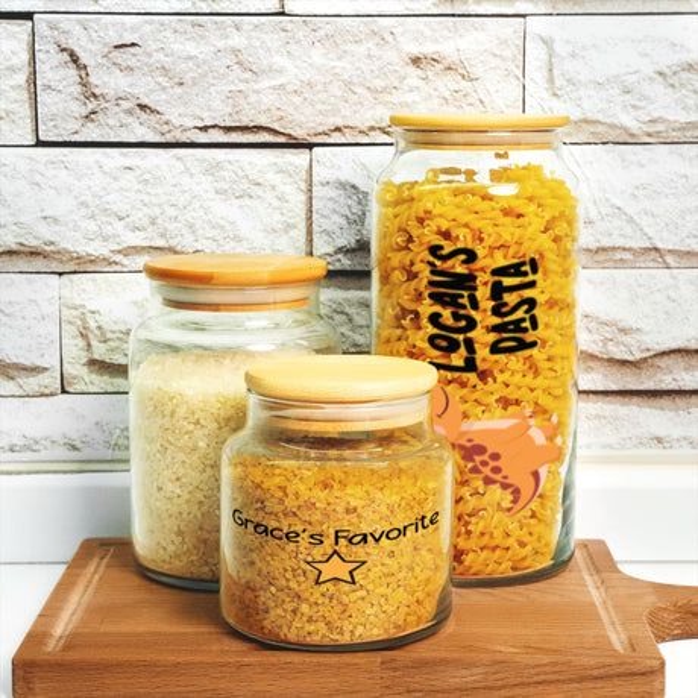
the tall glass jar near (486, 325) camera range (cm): 97
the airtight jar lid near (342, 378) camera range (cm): 89
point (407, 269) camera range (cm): 98
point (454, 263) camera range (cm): 96
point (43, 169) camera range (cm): 109
